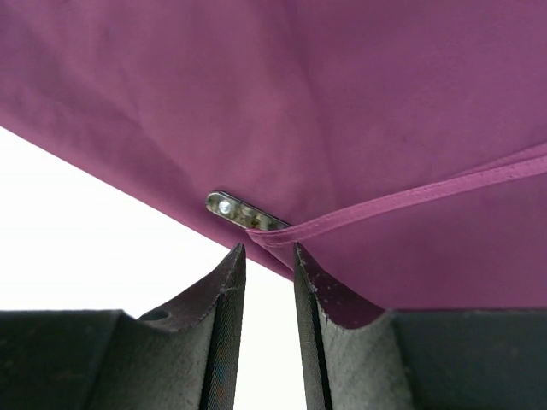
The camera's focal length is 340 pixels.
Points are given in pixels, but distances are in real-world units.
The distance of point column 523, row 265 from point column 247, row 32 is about 18.6 cm.
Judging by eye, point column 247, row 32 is 17.5 cm from the camera.
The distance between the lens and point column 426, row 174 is 17.0 cm.
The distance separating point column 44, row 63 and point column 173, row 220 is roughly 11.7 cm.
